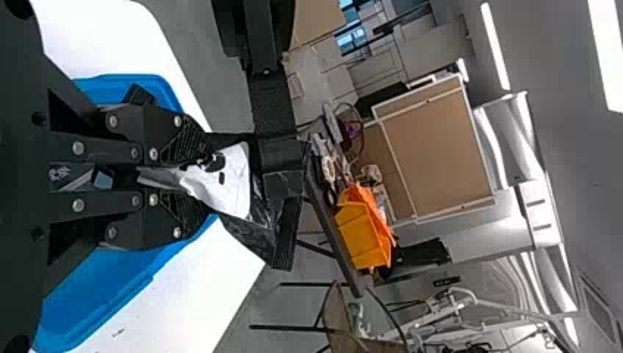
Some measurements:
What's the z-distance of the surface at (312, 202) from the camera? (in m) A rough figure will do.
About 1.29 metres

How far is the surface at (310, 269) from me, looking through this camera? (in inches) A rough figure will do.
About 110 inches

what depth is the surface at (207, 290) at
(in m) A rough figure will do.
About 0.54 metres

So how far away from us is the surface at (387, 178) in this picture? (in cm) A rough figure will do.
About 349 centimetres

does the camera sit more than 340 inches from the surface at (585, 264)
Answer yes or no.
No

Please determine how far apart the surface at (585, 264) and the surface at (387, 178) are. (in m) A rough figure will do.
About 2.81 metres

